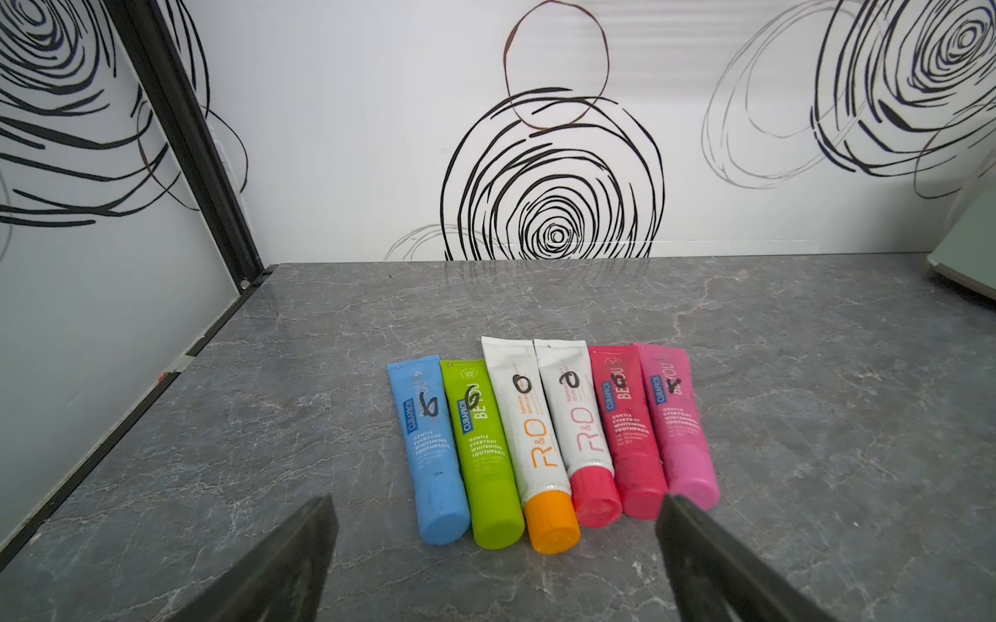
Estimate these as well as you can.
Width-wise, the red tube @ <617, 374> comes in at 3.0 cm.
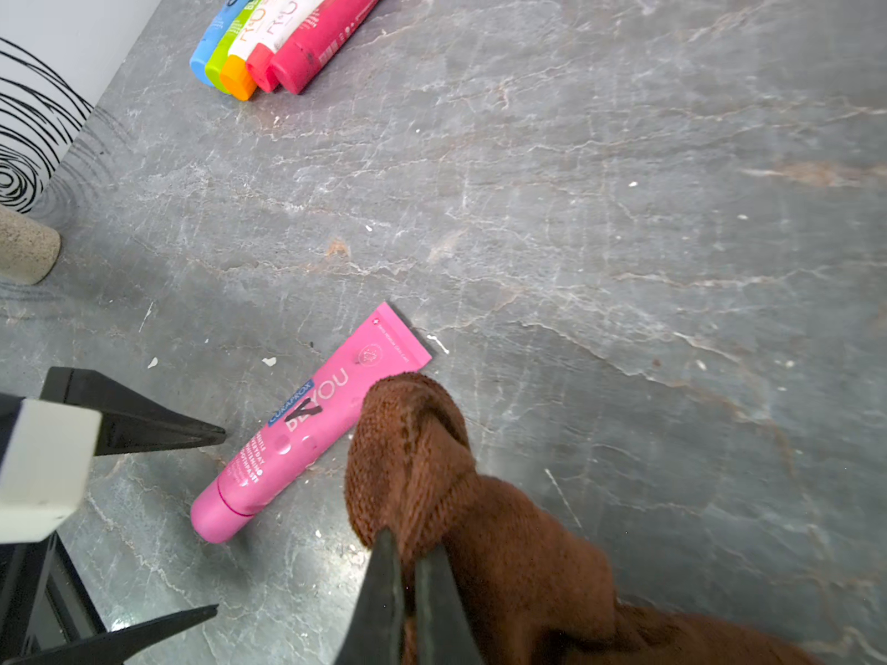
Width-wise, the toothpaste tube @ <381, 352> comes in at 3.2 cm.
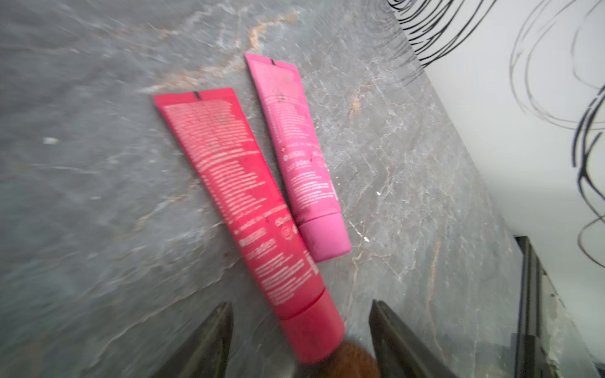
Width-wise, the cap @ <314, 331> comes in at 2.8 cm.
